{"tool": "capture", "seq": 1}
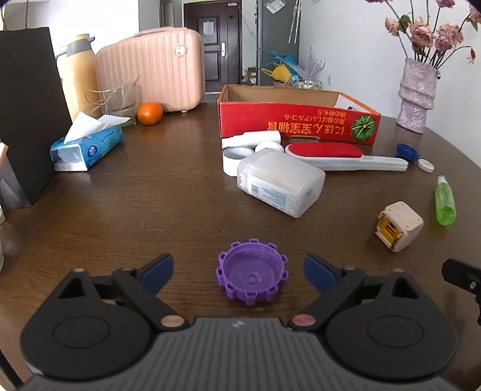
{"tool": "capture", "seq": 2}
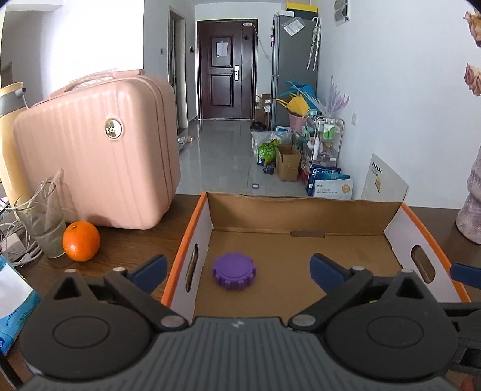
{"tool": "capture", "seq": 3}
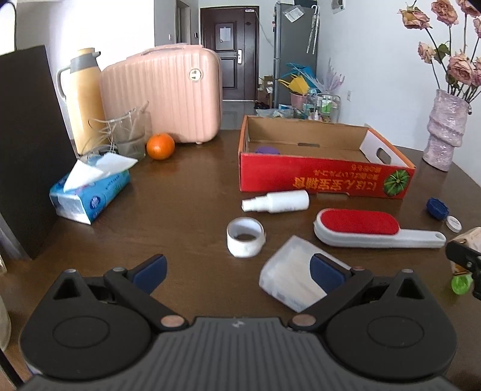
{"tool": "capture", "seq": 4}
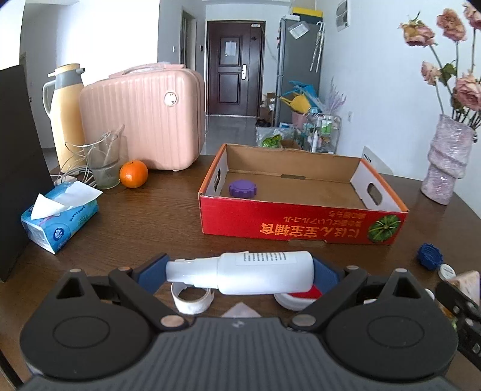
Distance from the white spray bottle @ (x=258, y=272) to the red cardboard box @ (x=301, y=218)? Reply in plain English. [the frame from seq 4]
The estimated distance from the white spray bottle @ (x=258, y=272) to the red cardboard box @ (x=301, y=218) is 196 millimeters.
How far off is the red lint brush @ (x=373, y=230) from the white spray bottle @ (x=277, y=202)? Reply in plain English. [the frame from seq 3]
The straight-line distance between the white spray bottle @ (x=277, y=202) and the red lint brush @ (x=373, y=230) is 140 millimeters.
